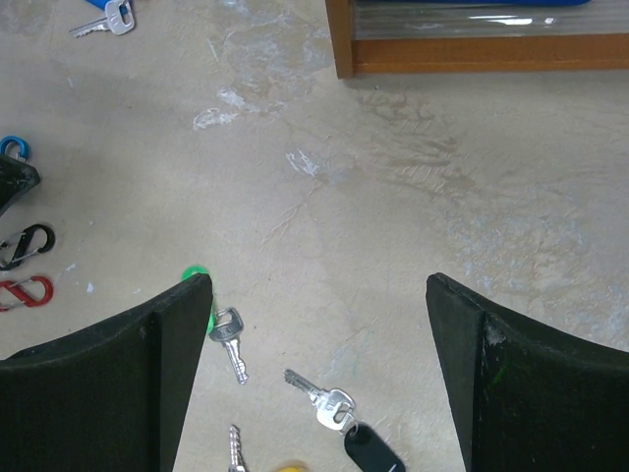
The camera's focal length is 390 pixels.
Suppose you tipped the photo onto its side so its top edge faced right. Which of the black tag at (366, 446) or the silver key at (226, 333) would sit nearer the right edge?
the silver key

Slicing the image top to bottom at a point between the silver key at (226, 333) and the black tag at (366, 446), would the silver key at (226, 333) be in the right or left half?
left

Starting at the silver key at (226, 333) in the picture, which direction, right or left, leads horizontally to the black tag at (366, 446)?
right

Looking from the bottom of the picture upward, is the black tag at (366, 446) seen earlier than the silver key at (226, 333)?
yes

